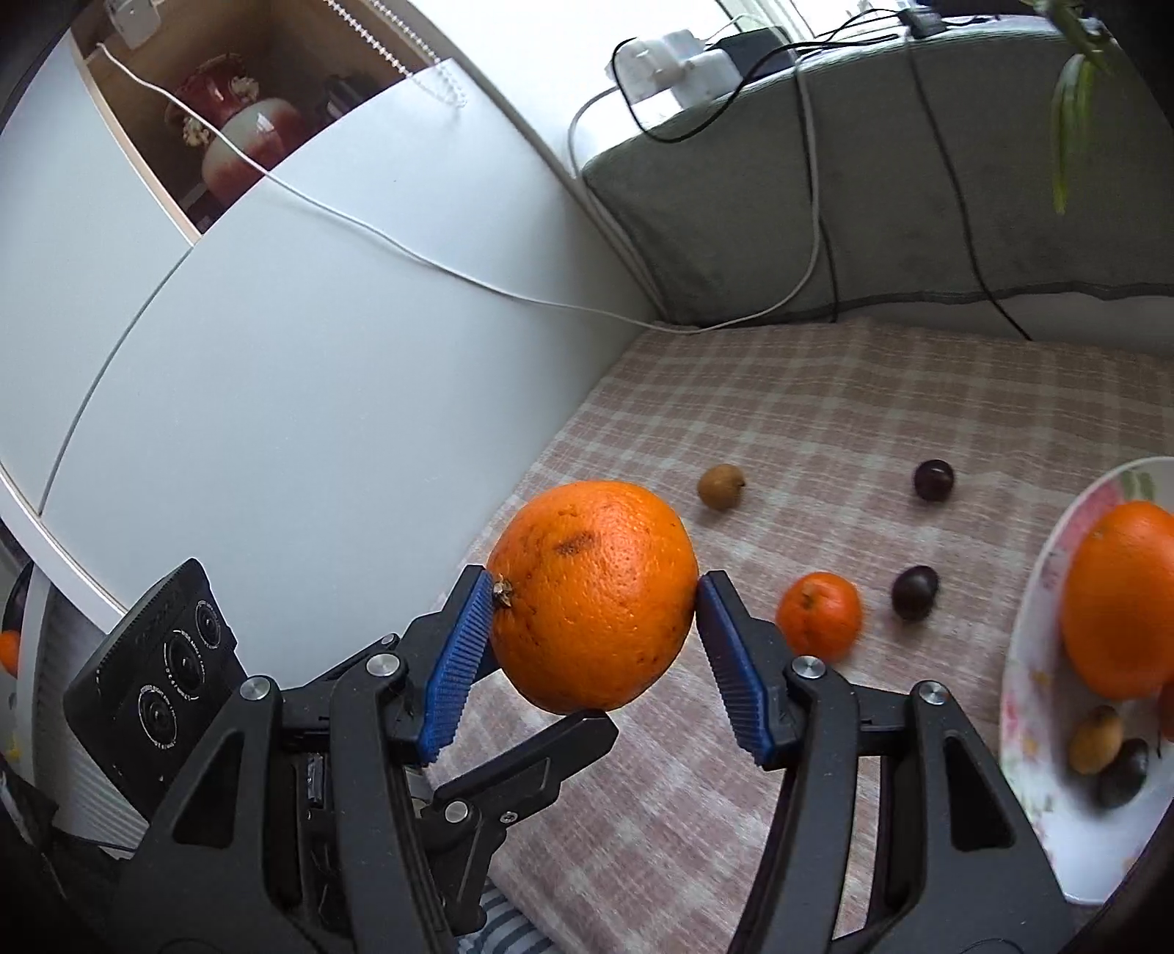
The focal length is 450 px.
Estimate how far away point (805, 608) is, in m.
0.177
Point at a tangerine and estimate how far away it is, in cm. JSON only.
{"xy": [819, 615], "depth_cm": 17.2}
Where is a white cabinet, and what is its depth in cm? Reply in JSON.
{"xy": [294, 404], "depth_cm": 32.7}
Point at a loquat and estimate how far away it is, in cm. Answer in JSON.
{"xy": [721, 485], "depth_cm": 27.8}
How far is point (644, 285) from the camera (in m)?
0.493
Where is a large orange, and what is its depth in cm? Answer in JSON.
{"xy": [595, 595], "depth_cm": 10.3}
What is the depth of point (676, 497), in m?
0.317
